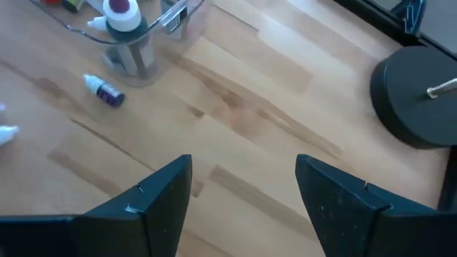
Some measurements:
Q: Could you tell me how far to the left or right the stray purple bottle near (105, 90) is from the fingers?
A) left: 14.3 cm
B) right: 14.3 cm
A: A)
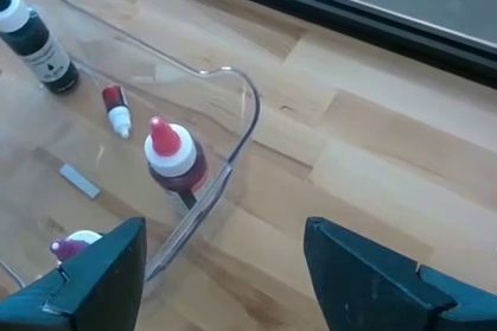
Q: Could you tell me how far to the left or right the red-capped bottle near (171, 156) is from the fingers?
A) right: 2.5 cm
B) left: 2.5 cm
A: B)
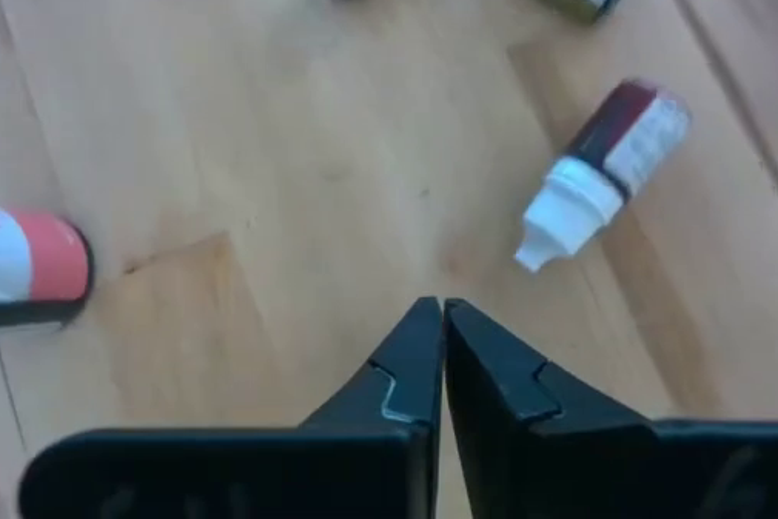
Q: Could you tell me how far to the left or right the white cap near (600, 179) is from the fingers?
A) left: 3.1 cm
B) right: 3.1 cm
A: B)
